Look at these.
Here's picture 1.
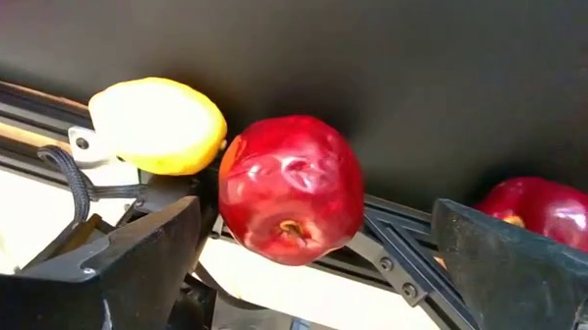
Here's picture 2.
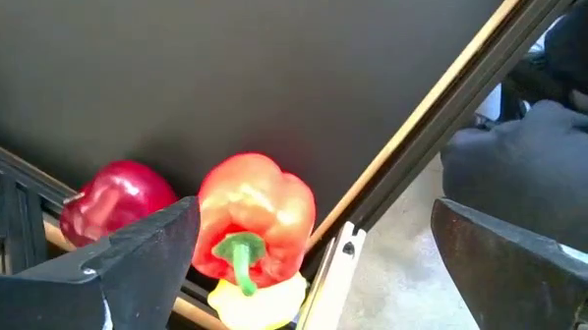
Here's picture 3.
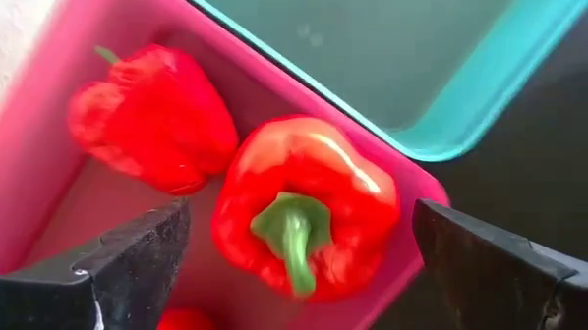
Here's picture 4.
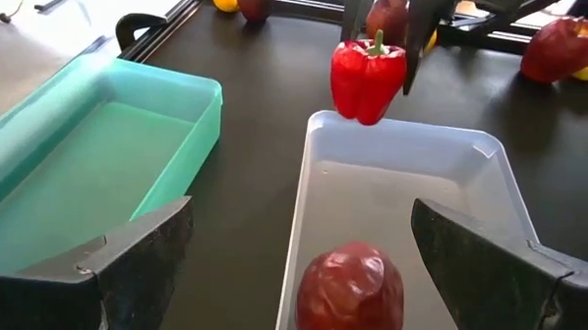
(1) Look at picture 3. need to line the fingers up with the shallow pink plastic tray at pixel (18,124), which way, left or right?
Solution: left
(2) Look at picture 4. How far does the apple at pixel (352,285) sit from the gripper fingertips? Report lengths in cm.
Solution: 11.1 centimetres
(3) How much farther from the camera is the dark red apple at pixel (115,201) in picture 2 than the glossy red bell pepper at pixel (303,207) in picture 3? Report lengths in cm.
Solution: 8.0 centimetres
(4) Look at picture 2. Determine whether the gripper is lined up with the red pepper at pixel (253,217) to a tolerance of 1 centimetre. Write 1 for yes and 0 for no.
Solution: 0
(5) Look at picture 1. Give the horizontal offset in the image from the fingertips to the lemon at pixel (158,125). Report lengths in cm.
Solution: left: 7.4 centimetres
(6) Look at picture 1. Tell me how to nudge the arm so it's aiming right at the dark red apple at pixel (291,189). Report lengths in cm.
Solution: left: 0.4 centimetres / up: 0.1 centimetres
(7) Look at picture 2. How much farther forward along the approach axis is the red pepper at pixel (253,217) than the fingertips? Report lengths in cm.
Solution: 4.3 centimetres
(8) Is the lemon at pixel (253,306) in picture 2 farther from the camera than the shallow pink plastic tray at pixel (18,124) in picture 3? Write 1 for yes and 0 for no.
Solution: 1
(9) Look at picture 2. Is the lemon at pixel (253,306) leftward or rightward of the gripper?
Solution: left
